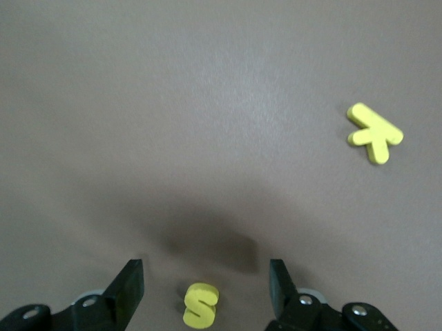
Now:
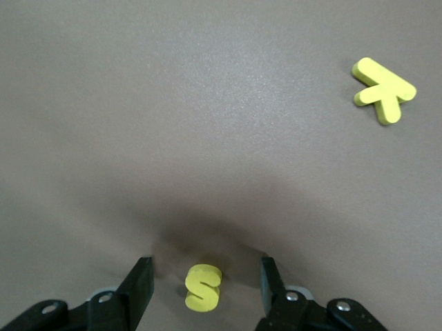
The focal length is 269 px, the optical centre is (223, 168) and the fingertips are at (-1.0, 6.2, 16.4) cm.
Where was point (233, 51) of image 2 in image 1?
[240, 89]
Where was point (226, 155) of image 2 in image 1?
[226, 170]
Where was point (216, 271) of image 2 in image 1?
[214, 291]
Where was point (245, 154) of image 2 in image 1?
[245, 172]
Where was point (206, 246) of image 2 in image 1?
[206, 263]
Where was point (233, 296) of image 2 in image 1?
[227, 315]
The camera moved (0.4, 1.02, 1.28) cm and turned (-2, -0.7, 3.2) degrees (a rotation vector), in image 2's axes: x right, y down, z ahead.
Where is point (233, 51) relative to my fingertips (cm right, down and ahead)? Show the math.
In image 1: (240, 89)
Lens distortion: small
Corrected for the turn = (240, 89) rotated by (2, 0.7, -3.2) degrees = (239, 78)
Parallax in y = 78 - 51 = 27 px
Pixels from centre = 78 - 168 = -90 px
Depth = (focal length * move down - pixels from centre * move ahead) / parallax = (269 * 1.02 - (-90) * 1.28) / 27 = (274.38 - (-115.2)) / 27 = 389.58 / 27 = 14.4 cm
Right of the camera = (x - centre x) * depth / focal length = (233 - 223) * 14.4 / 269 = 0.5 cm
Down from the camera = (y - centre y) * depth / focal length = (51 - 168) * 14.4 / 269 = -6.3 cm
Offset = (right, down, depth) - fingertips = (0.5, -6.3, 14.4) - (-1.0, 6.2, 16.4) = (1.5, -12.5, -2.0) cm
Between the fingers? no
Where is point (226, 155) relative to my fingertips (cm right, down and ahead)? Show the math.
In image 1: (226, 170)
Lens distortion: small
Corrected for the turn = (226, 170) rotated by (2, 0.7, -3.2) degrees = (229, 160)
Parallax in y = 160 - 155 = 5 px, too small to triangulate
Depth by eye ≈ 14.8 cm
Right of the camera = (x - centre x) * depth / focal length = (226 - 223) * 14.8 / 269 = 0.2 cm
Down from the camera = (y - centre y) * depth / focal length = (155 - 168) * 14.8 / 269 = -0.7 cm
Offset = (right, down, depth) - fingertips = (0.2, -0.7, 14.8) - (-1.0, 6.2, 16.4) = (1.2, -6.9, -1.6) cm
Between the fingers? no
